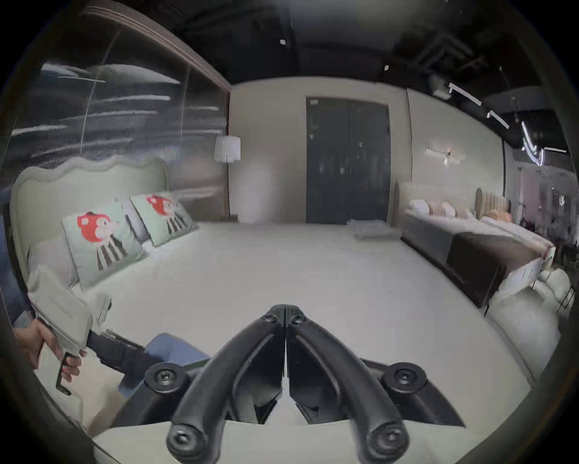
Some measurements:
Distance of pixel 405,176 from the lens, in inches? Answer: Around 96.2 in
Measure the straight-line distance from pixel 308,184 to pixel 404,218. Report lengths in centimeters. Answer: Around 164.3 cm
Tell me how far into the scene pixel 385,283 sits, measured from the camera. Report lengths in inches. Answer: Around 20.5 in
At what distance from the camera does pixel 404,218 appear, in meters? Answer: Around 2.294 m
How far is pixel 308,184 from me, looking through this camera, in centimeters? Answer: Around 271.0 cm
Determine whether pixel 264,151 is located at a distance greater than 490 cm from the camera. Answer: No
